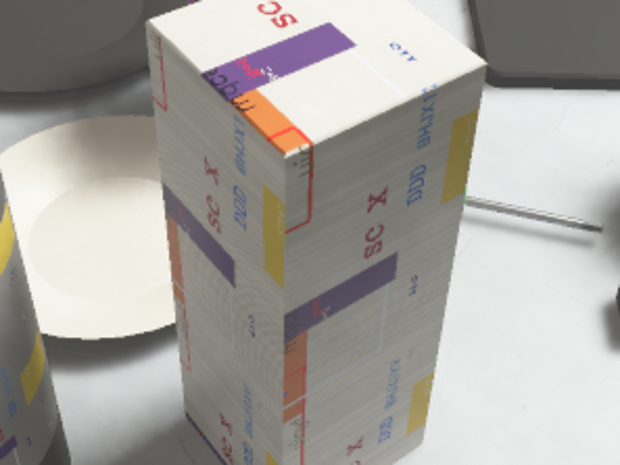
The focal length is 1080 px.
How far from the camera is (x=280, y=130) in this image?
0.919 ft

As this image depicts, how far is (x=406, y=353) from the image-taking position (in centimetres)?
38.7

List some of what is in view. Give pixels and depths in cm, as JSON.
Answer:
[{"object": "box", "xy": [310, 222], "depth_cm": 29.9}]

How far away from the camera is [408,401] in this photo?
16.28 inches

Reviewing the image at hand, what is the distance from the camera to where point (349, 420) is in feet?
1.286

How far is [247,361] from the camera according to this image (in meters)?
0.365

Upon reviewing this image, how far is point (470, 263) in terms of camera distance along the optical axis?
0.517m

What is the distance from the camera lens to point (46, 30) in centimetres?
62.7
